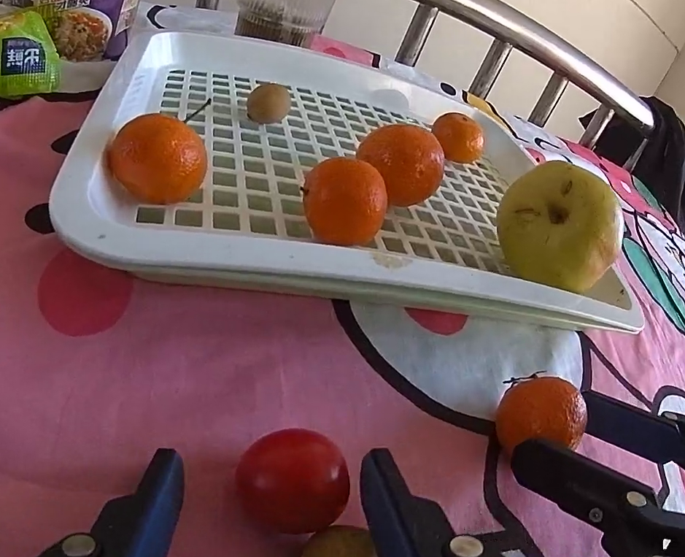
**Verify: pixel (16, 282) has smaller depth from the camera than the purple noodle cup at (77, 5).**
yes

**Verify: the red tomato at (291, 479) has smaller depth from the camera than pixel (455, 439).**
yes

**Verify: the big yellow-green pear at (559, 226) has smaller depth from the camera than pixel (515, 493).**
no

**Verify: pixel (301, 94) has smaller depth from the camera than pixel (430, 358).**
no

**Verify: pixel (203, 198) has smaller depth from the camera than pixel (86, 240).**
no

**How far is the big yellow-green pear at (559, 226) located from pixel (301, 94)? Give it in meters. Digits only.**
0.205

